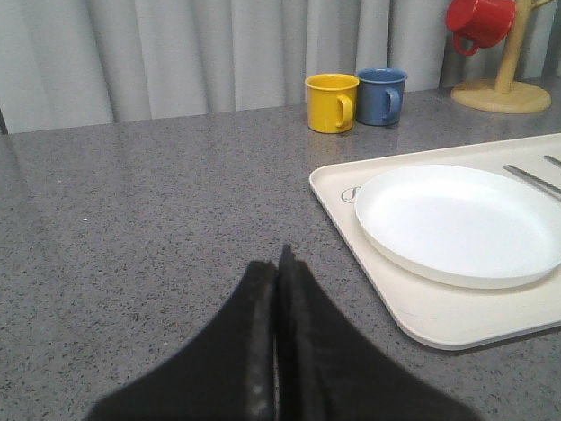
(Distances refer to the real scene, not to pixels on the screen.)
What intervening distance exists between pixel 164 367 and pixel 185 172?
48.9 centimetres

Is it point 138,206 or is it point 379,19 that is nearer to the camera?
point 138,206

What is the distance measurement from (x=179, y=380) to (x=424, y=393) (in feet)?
0.112

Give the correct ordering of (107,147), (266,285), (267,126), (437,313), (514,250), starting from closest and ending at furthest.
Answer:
(266,285) < (437,313) < (514,250) < (107,147) < (267,126)

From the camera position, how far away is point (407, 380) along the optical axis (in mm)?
65

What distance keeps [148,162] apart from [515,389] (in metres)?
0.461

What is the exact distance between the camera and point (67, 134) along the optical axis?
2.153 feet

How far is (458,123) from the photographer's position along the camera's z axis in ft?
2.144

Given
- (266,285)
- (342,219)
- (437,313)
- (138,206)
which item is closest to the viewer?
(266,285)

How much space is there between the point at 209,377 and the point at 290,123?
63.1 centimetres

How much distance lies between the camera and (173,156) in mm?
583

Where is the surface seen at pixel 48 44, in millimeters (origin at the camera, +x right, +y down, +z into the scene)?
(-325, -233, 615)

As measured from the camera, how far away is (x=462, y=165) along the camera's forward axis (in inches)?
21.04

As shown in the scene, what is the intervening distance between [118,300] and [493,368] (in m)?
0.273

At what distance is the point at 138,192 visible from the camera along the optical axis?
0.501 metres

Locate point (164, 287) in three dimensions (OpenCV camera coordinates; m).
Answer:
(-0.094, 0.062, 0.363)

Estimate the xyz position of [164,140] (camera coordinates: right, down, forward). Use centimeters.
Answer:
(-16.7, -10.0, 62.8)

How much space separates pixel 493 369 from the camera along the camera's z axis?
290 millimetres

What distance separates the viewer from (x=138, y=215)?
1.502 ft

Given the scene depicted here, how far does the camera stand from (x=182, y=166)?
0.553m

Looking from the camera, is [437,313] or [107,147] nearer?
[437,313]

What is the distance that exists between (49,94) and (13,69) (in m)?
0.054
